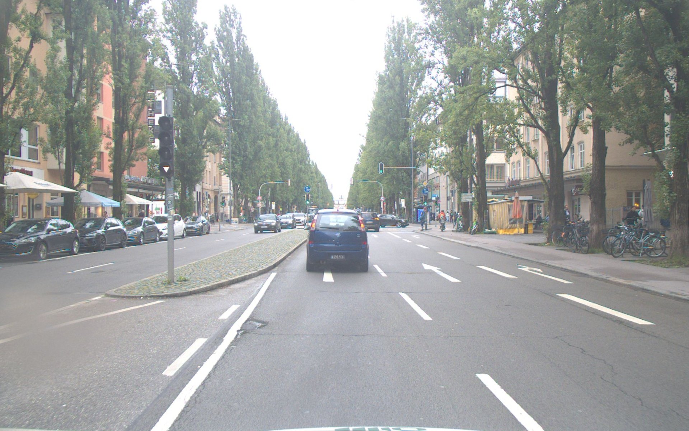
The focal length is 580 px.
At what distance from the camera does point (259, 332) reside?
753 centimetres

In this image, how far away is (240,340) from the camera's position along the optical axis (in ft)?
23.4

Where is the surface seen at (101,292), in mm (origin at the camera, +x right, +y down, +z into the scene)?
(-4997, 1535, 11622)

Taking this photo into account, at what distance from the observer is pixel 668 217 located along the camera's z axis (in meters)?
18.0

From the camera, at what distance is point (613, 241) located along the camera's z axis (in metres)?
21.2

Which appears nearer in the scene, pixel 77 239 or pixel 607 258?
pixel 607 258

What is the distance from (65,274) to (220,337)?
10.1 meters

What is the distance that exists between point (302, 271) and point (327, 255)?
114 cm

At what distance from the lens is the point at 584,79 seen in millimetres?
20772

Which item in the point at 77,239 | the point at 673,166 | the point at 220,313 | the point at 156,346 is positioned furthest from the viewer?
the point at 77,239

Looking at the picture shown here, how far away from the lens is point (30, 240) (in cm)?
2014

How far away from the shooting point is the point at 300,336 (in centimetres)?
728

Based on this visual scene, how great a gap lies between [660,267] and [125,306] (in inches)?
547

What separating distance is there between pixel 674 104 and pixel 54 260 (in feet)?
70.5

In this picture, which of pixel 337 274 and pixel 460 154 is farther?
pixel 460 154

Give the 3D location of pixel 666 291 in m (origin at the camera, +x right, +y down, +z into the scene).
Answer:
(6.49, 1.55, 11.87)

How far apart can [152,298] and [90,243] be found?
672 inches

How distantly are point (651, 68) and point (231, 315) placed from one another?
15.4 m

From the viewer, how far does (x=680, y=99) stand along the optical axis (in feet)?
57.1

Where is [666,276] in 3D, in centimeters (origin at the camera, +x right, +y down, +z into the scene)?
(768, 149, 1406)

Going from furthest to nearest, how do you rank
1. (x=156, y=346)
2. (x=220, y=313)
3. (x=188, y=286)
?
(x=188, y=286), (x=220, y=313), (x=156, y=346)

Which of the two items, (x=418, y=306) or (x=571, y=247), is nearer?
(x=418, y=306)

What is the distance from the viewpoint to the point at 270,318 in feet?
27.9
